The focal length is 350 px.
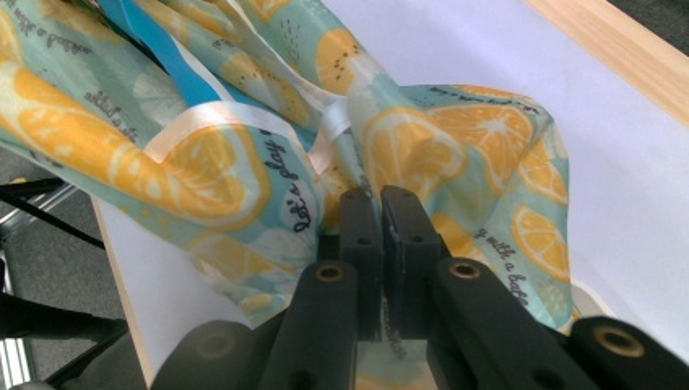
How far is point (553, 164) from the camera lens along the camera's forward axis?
13.1cm

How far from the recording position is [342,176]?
0.12m

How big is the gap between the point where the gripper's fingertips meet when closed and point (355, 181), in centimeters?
1.2

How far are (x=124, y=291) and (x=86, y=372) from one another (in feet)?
0.65

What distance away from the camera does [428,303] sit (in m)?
0.08

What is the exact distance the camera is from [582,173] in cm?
29.7

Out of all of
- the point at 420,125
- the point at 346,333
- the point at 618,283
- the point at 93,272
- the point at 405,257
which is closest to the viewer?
the point at 346,333

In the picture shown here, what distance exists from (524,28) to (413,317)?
0.38 metres

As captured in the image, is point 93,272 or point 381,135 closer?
point 381,135

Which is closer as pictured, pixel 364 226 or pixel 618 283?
pixel 364 226

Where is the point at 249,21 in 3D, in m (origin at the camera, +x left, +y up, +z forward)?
(0.040, 0.073, 0.150)

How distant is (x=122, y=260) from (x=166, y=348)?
0.348ft

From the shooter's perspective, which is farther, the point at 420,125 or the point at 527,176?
the point at 527,176

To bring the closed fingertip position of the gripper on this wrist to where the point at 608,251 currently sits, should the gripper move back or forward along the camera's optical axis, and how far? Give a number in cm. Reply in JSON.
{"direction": "forward", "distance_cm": 16.2}

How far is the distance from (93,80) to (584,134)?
1.152 ft

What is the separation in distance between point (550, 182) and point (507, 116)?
0.03 meters

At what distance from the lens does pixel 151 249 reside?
35.9 cm

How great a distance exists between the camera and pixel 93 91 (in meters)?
0.11

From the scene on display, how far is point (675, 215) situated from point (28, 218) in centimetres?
171.9

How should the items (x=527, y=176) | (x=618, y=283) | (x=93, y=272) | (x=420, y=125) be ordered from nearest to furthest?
(x=420, y=125) → (x=527, y=176) → (x=618, y=283) → (x=93, y=272)

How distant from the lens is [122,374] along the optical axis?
42.6 cm

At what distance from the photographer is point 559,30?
347 millimetres

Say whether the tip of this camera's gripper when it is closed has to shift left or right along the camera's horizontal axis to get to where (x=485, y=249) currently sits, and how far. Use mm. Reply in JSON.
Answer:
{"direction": "right", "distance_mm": 40}

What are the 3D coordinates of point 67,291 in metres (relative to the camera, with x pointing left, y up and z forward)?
(0.908, -0.319, 1.150)

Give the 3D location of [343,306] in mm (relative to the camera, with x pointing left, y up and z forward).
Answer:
(0, -19, 60)

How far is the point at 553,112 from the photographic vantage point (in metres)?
0.32

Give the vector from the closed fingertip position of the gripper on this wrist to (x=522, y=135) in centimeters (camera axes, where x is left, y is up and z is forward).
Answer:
(-5.5, 2.8, 1.3)
